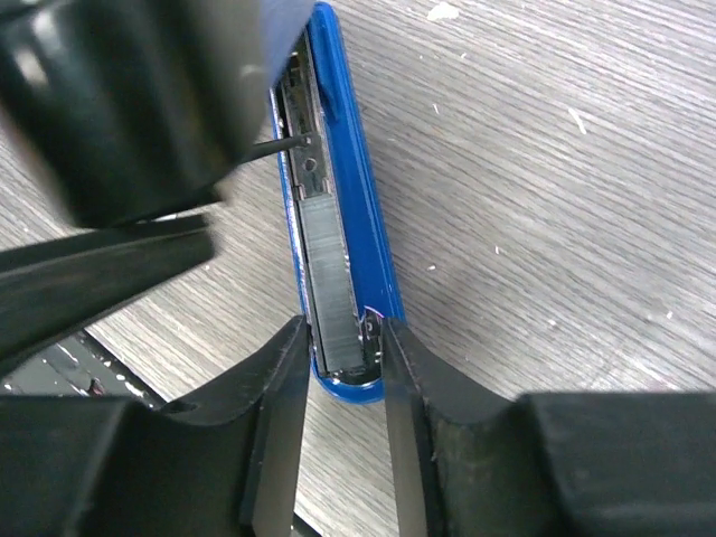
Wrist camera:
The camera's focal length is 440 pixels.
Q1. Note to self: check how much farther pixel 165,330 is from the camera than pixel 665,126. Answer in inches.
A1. approximately 1.8 inches

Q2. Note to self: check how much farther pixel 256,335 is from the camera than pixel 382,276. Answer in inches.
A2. approximately 1.2 inches

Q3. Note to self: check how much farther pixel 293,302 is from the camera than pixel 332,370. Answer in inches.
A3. approximately 1.5 inches

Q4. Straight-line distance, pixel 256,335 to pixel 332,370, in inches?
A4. approximately 2.1 inches

